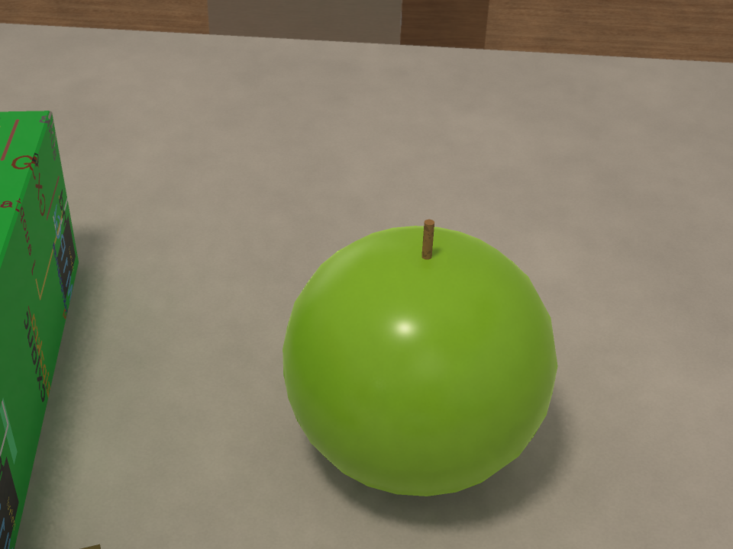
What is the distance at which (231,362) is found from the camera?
31.1 cm

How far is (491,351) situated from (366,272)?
1.42 inches

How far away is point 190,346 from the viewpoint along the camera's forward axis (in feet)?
1.038

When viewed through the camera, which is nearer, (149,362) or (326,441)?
(326,441)

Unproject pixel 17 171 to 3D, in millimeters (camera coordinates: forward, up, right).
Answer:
(284, 29, -99)

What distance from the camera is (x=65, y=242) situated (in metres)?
0.328

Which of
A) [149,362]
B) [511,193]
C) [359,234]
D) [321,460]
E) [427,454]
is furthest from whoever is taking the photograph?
[511,193]

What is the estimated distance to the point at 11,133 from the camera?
11.87 inches

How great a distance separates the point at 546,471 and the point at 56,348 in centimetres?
15.3

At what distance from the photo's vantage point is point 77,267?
34.7 cm

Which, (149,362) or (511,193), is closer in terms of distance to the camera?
(149,362)

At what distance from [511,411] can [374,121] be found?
0.231 m

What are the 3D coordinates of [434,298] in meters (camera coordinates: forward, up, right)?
(0.234, -0.006, 0.016)

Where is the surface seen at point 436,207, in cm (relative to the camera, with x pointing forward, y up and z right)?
(38.7, 2.6, 2.7)

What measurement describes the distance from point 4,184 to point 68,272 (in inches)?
2.30

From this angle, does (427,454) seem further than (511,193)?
No

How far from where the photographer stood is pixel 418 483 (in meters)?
0.243

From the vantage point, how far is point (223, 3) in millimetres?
1101

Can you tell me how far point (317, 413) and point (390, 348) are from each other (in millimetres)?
27

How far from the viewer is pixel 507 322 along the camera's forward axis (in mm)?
237

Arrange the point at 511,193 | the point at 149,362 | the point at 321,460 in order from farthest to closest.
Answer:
1. the point at 511,193
2. the point at 149,362
3. the point at 321,460

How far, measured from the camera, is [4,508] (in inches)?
9.58
